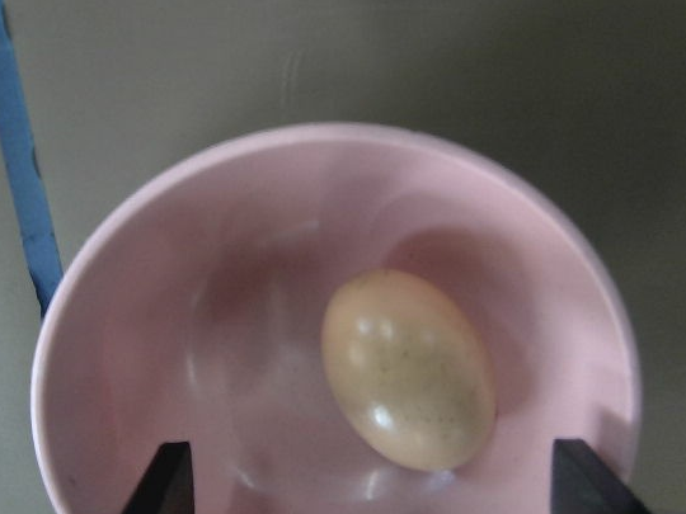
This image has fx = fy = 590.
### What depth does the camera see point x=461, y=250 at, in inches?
It's 6.3 in away.

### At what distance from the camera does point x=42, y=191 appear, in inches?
Close to 6.7 in.

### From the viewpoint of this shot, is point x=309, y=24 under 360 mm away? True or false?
True.

